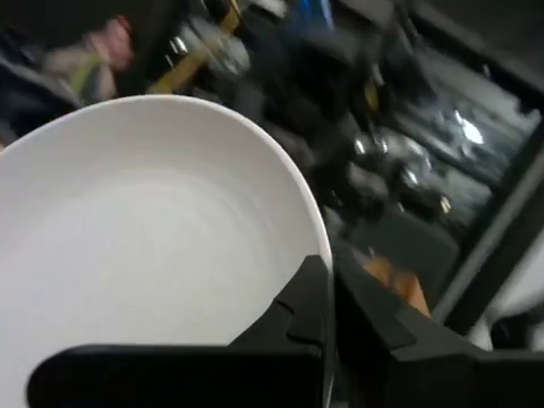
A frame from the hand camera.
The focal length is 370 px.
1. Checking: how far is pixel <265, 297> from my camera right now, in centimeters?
13.5cm
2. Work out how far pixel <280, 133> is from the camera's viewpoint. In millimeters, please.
289mm
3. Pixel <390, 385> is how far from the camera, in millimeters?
55mm
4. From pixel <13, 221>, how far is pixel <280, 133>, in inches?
7.3in
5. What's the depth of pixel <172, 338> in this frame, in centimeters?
14.4cm
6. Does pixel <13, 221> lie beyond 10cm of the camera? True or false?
true
